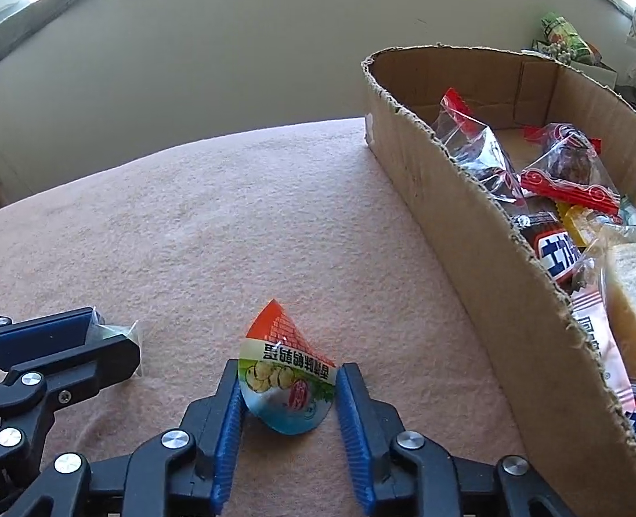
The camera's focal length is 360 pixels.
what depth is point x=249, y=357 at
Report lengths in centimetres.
around 11cm

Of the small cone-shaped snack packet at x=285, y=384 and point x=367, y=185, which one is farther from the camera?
point x=367, y=185

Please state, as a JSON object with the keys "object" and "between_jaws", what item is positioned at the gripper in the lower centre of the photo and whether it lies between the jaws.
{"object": "small colourful snack packet", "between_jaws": true}

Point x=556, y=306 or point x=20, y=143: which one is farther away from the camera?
point x=20, y=143

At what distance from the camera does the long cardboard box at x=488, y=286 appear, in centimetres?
around 11cm

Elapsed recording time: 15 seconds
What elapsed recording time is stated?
15 seconds

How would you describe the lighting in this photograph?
Soft, fairly even light

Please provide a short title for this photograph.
Robotic Gripper Sorting Packaged Snacks

